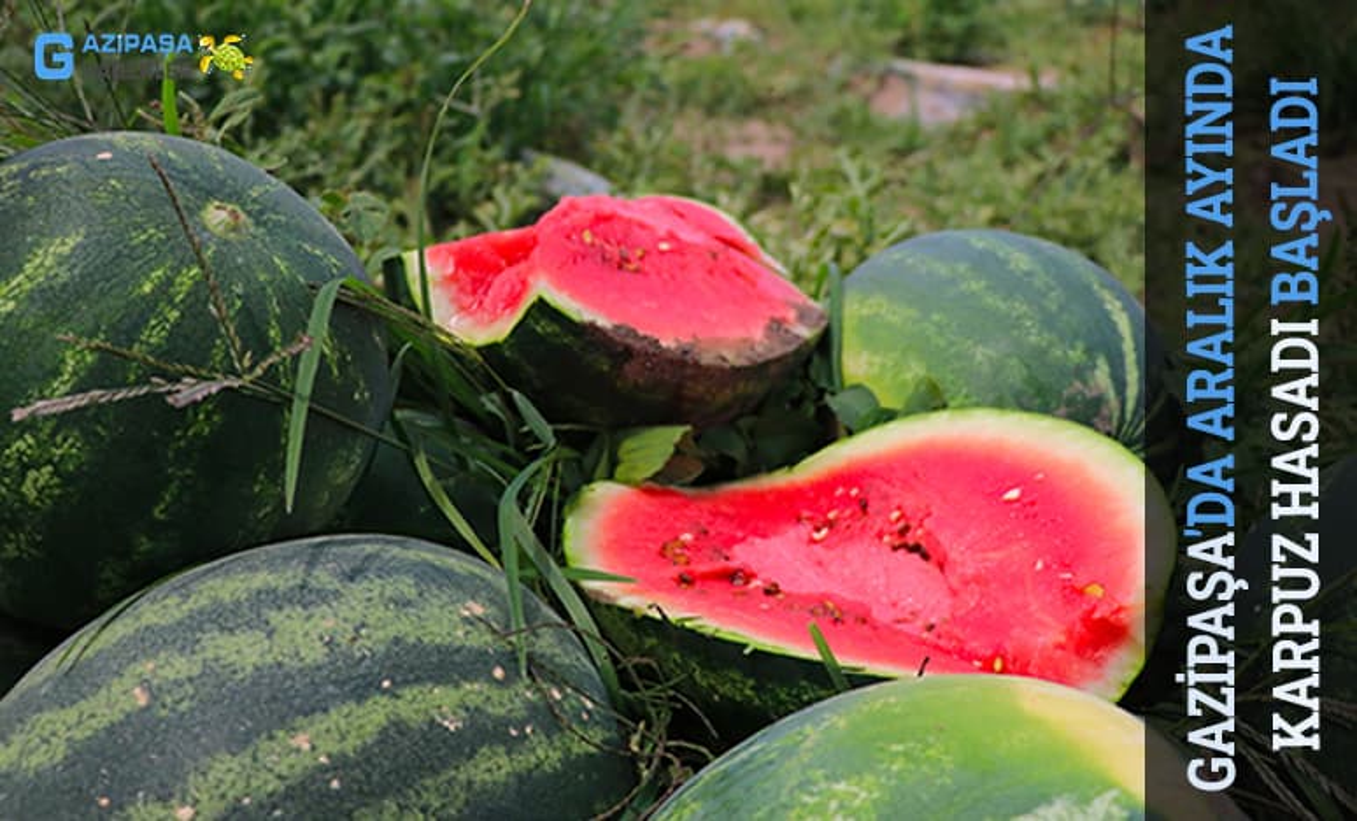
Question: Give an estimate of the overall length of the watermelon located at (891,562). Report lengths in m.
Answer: about 0.30 m

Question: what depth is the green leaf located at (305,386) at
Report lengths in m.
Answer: about 1.08 m

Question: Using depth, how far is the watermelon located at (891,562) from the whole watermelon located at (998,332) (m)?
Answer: about 0.22 m

